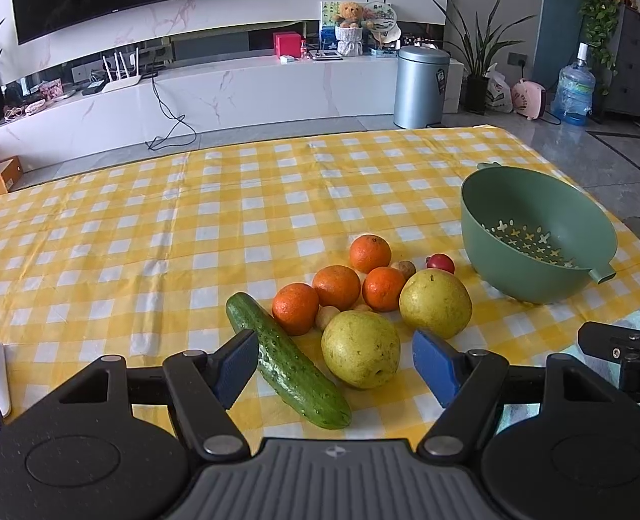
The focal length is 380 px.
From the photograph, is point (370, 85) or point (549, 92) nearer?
point (370, 85)

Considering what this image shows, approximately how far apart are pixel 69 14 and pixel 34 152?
2.457ft

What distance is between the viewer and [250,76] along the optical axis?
162.7 centimetres

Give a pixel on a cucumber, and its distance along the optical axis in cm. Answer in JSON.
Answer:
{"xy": [288, 361], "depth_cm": 28.9}

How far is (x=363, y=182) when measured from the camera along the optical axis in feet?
1.837

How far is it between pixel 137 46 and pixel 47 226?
1.607 meters

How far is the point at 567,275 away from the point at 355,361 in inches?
8.56

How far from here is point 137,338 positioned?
344mm

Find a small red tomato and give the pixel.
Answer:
(441,263)

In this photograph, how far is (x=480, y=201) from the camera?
17.51 inches

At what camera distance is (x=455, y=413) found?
7.1cm

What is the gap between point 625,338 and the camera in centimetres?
14.1

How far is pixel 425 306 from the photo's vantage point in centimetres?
31.6

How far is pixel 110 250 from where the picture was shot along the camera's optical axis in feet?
1.467

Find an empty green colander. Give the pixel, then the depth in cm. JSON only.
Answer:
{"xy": [537, 240], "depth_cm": 45.1}

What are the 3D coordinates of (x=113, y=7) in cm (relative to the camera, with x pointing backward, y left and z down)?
(-133.0, 103.9, -122.9)

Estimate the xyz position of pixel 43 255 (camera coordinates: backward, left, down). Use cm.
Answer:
(-44.0, 40.5, -0.3)

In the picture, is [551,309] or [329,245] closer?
[551,309]

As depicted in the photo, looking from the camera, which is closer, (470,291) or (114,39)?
(470,291)

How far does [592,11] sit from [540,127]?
113.3cm
